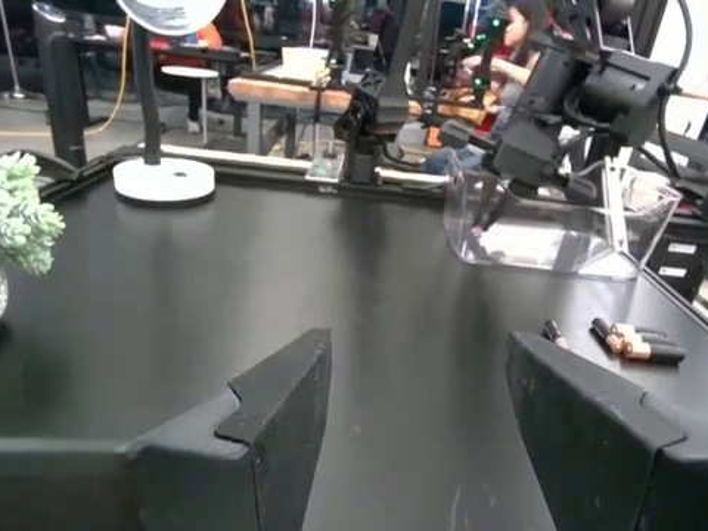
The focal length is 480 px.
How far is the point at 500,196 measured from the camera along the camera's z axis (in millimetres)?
604

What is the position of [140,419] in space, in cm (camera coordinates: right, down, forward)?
(-15.9, 11.6, 36.3)

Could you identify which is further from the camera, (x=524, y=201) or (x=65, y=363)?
(x=524, y=201)

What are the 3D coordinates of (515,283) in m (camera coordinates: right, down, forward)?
(0.215, 0.025, 0.624)

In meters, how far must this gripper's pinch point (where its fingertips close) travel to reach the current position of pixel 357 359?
0.350

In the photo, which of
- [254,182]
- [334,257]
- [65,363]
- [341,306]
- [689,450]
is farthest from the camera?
[254,182]

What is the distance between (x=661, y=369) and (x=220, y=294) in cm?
47.1

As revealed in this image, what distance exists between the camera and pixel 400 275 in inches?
24.57

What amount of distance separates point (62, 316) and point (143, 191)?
14.24 inches

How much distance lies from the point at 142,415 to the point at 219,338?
0.111 m

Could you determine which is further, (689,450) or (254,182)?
(254,182)

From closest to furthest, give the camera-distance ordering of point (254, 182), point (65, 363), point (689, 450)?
point (689, 450) < point (65, 363) < point (254, 182)

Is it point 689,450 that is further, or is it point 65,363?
point 65,363

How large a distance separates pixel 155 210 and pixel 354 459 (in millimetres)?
585

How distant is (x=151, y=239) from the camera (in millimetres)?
671

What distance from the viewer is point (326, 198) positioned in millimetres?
901

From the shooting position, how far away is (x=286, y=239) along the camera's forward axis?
706 mm

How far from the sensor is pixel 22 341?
43.7 cm

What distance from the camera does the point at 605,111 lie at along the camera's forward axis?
44.8cm

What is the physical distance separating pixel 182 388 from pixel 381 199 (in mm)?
597

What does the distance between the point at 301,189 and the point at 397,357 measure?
55.7cm

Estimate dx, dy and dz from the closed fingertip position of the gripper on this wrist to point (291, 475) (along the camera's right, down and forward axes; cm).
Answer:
(-2.6, 1.3, -3.2)

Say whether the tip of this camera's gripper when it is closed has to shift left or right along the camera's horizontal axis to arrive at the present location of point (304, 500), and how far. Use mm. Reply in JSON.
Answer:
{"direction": "left", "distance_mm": 25}

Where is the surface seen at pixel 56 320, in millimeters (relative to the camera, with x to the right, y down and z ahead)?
(-286, 53, 471)

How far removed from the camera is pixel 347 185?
92.8 cm

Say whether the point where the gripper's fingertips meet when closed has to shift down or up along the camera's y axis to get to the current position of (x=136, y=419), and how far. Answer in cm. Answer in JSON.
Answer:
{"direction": "down", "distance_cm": 9.5}

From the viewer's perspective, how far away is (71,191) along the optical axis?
2.613 ft
